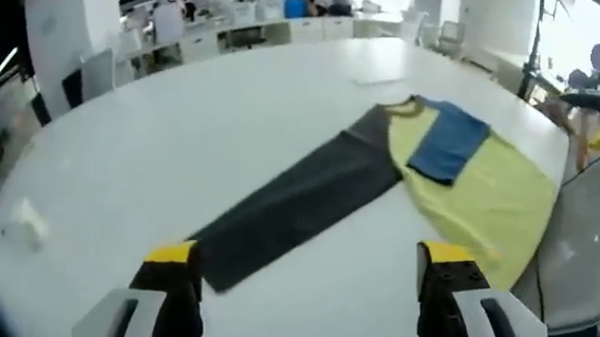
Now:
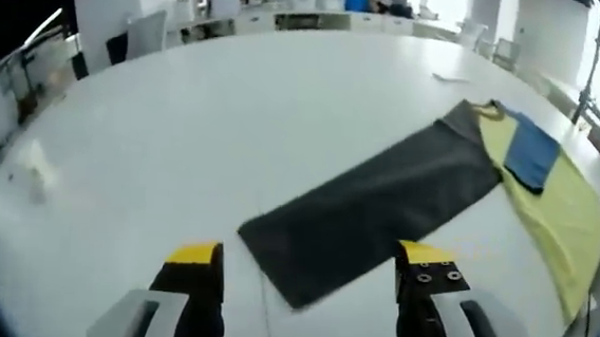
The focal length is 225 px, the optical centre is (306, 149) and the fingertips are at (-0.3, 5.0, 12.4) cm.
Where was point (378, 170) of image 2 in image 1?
[285, 184]
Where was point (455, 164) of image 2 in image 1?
[351, 171]
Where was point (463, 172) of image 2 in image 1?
[358, 178]
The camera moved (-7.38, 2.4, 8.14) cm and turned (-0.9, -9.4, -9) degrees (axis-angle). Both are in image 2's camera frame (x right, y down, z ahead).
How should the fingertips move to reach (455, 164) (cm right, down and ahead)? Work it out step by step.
Same point in image 1: (351, 171)
Lens distortion: too large to triangulate
Estimated depth ≈ 24.1 cm
Right of the camera ≈ 19.1 cm
Down from the camera ≈ 1.9 cm
From the fingertips = (right, down, depth) - fingertips = (19.1, 1.9, 24.1) - (-0.3, 5.0, 12.4) = (19.4, -3.1, 11.7) cm
Between the fingers? no
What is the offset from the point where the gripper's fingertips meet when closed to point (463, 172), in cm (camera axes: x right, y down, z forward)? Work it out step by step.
Same point in image 1: (358, 178)
Lens distortion: too large to triangulate
Estimated depth ≈ 23.0 cm
Right of the camera ≈ 19.6 cm
Down from the camera ≈ 2.9 cm
From the fingertips = (right, down, depth) - fingertips = (19.6, 2.9, 23.0) - (-0.3, 5.0, 12.4) = (19.9, -2.1, 10.6) cm
Between the fingers? no
